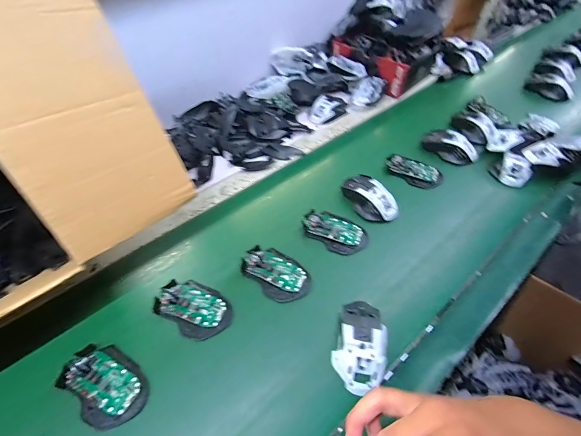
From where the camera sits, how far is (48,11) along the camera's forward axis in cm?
34.1

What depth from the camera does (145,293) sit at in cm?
46.3

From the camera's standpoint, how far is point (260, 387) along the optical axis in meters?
0.381

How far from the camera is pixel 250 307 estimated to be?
0.449 metres

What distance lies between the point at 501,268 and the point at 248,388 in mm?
435

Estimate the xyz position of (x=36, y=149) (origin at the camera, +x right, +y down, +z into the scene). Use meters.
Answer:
(-0.290, -0.078, 0.339)

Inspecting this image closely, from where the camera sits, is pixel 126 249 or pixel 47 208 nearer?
pixel 47 208

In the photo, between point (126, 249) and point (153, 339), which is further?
point (126, 249)

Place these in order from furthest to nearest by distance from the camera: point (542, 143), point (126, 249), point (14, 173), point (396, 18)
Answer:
point (396, 18), point (542, 143), point (126, 249), point (14, 173)

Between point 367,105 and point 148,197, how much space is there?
582 millimetres

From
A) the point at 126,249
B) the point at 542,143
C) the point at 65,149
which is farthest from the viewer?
the point at 542,143

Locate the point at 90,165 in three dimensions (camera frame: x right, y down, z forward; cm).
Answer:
(-25.5, -6.7, 37.8)

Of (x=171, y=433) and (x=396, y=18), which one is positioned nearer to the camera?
(x=171, y=433)

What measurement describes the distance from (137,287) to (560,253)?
76.8cm

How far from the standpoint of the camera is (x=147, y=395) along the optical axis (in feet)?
1.223

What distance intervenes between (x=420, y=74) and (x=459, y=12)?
0.327 metres

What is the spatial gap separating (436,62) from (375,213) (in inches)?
25.06

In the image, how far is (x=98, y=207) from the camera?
0.384 metres

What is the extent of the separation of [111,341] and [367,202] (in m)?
0.462

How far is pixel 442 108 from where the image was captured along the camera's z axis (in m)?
0.788

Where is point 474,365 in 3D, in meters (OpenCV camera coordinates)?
(0.471, 0.378, 0.763)

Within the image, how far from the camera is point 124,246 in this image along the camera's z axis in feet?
1.661

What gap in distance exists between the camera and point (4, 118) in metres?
0.318
